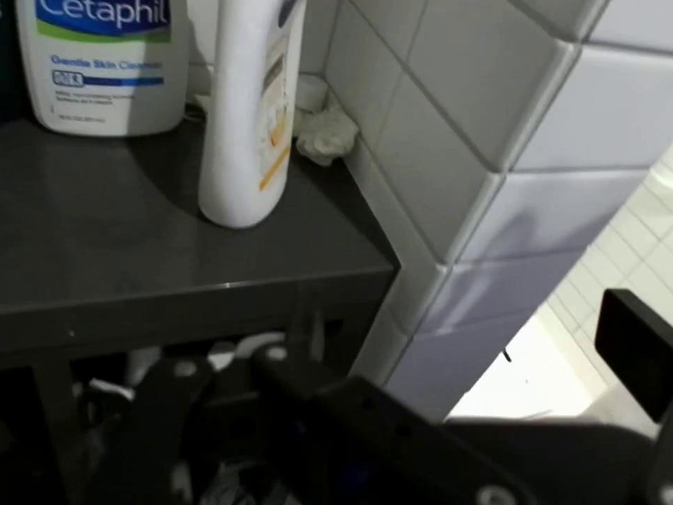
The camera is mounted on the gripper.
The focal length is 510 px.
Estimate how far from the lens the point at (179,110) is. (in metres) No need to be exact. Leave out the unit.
0.40
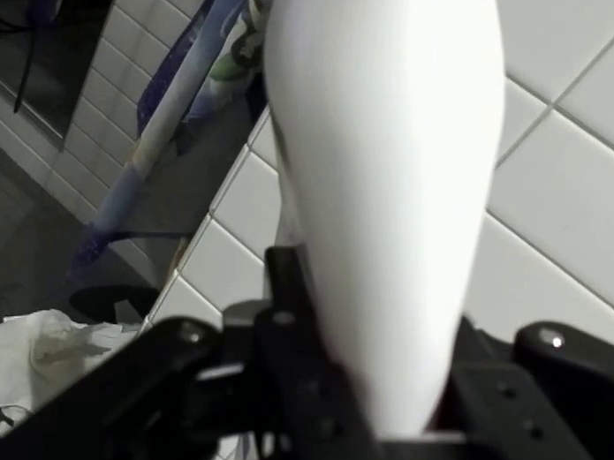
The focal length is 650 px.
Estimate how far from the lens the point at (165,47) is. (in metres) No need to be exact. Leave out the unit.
1.22
